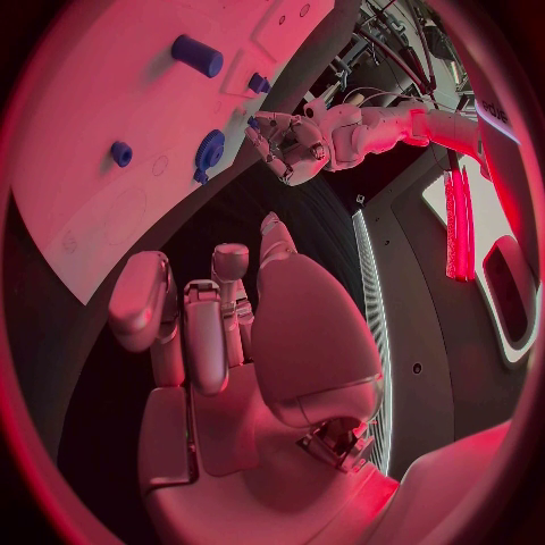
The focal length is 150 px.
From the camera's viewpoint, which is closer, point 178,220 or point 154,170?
point 154,170

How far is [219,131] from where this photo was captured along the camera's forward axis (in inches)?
7.80

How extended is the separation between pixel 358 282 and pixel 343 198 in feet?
4.939

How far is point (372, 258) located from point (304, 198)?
1.623m

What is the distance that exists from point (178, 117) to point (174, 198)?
12.0cm

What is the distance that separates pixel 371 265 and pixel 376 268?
0.304 ft

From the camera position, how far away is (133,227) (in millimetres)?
151

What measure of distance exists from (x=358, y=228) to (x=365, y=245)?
1.307 feet

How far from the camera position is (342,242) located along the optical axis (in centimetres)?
195.2

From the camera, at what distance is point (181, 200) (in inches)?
9.24

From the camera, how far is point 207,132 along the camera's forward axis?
17.9 centimetres

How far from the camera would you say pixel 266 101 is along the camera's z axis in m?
0.268

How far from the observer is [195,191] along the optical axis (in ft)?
0.953

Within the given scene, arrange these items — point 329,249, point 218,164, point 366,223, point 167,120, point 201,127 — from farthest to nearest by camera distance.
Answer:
point 366,223, point 329,249, point 218,164, point 201,127, point 167,120

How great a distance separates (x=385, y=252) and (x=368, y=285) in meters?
0.571

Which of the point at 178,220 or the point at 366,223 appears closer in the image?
the point at 178,220

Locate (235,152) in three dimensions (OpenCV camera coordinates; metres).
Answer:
(-0.081, -0.238, 0.334)

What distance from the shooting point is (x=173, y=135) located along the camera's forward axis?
125 mm

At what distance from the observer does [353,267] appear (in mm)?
2006

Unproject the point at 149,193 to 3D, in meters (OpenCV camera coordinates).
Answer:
(-0.147, -0.078, 0.147)

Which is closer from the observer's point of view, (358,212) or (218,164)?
(218,164)

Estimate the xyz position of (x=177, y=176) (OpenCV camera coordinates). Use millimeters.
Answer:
(-132, -112, 185)

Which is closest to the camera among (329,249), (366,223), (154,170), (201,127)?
(154,170)
